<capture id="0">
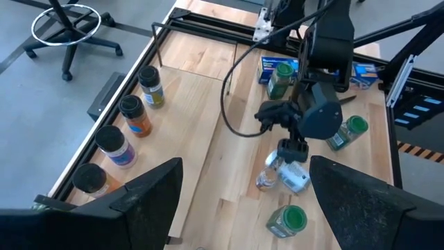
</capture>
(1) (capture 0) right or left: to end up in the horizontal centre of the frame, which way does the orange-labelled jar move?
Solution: right
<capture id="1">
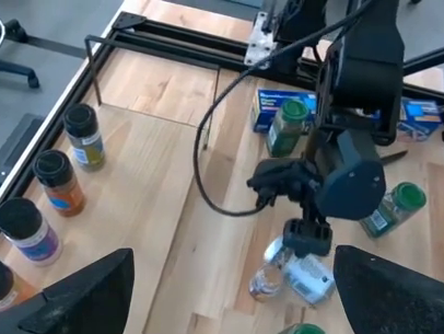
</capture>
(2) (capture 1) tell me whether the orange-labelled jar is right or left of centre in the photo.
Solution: left
